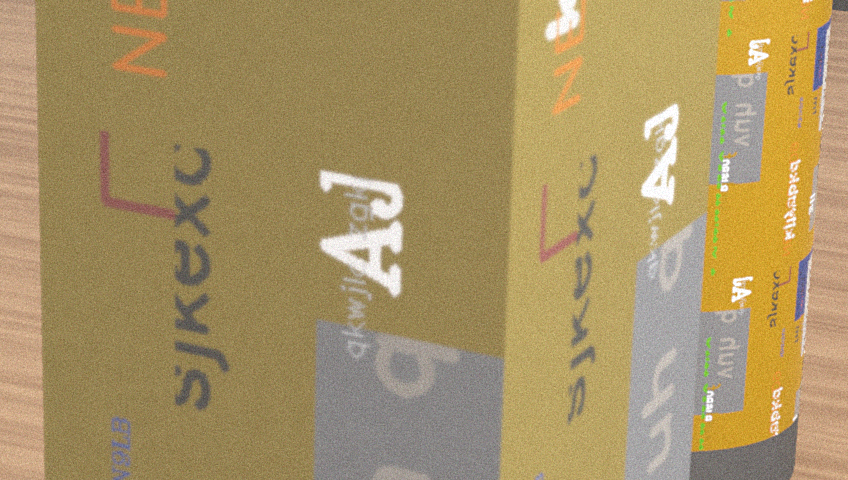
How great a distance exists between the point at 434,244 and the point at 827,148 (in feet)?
1.818

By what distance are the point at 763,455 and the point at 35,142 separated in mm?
333

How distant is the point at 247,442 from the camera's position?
363mm

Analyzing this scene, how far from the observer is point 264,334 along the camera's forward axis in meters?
0.356

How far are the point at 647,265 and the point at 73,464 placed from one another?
87 millimetres

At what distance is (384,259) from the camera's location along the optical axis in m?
0.344

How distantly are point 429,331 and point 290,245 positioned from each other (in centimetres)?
2.2

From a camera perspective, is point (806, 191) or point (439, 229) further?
point (806, 191)

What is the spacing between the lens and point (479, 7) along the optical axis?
0.328 meters

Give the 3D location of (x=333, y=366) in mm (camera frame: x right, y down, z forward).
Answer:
(-12, 17, 353)

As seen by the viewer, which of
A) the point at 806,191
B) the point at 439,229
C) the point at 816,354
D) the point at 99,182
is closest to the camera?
the point at 439,229

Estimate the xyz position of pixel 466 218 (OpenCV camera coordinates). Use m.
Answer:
(0.005, -0.003, 0.337)

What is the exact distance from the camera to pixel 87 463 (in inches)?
14.84

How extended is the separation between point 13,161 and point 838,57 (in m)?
0.324

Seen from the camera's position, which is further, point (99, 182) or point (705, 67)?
point (705, 67)

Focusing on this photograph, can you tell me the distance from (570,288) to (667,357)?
4.4 centimetres

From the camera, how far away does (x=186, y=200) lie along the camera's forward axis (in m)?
0.356

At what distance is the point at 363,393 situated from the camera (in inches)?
13.84

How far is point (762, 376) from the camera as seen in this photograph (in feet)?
1.965

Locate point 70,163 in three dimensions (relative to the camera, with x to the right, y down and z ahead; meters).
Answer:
(-0.048, -0.010, 0.363)

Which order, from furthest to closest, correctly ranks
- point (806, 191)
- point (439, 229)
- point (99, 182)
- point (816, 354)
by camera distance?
point (816, 354) → point (806, 191) → point (99, 182) → point (439, 229)

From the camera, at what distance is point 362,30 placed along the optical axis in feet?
1.103

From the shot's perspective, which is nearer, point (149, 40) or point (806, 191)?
point (149, 40)
